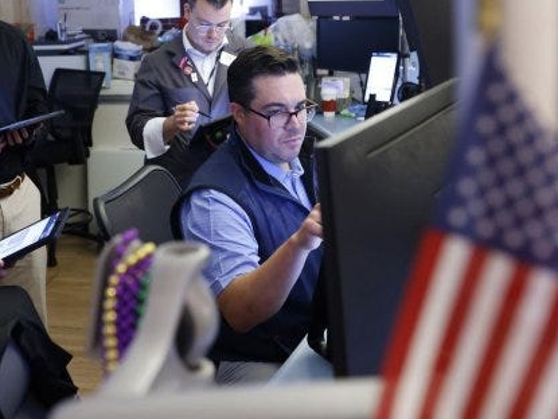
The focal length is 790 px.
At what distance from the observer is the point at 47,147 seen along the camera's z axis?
14.1ft

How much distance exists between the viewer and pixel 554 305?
1.11ft

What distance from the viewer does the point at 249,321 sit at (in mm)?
1527

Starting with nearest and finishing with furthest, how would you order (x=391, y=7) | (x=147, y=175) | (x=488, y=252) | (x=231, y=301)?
(x=488, y=252) → (x=231, y=301) → (x=147, y=175) → (x=391, y=7)

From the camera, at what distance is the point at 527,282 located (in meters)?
0.34

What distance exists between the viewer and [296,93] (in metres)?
1.86

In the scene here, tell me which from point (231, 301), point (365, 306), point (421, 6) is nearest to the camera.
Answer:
point (365, 306)

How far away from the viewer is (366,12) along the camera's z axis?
4.40m

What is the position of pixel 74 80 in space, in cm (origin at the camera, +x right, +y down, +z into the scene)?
(-118, -75, 444)

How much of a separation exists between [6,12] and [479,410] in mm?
6382

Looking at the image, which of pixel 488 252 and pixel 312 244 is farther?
pixel 312 244

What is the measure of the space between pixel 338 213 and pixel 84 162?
12.9ft

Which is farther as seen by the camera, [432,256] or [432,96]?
[432,96]

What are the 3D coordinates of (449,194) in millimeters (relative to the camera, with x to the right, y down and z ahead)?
(72, -7, 347)

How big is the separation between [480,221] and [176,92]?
2.70 meters

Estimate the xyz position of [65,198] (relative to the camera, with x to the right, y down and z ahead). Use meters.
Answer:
(-1.32, -0.06, 4.77)

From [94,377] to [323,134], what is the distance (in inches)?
51.7

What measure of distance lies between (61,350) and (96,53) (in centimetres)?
361

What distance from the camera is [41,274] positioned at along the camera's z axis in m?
2.90

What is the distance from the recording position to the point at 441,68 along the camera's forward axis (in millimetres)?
1026

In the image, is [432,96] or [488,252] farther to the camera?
[432,96]

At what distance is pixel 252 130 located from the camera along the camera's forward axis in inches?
72.3

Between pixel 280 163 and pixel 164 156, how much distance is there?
2.11ft
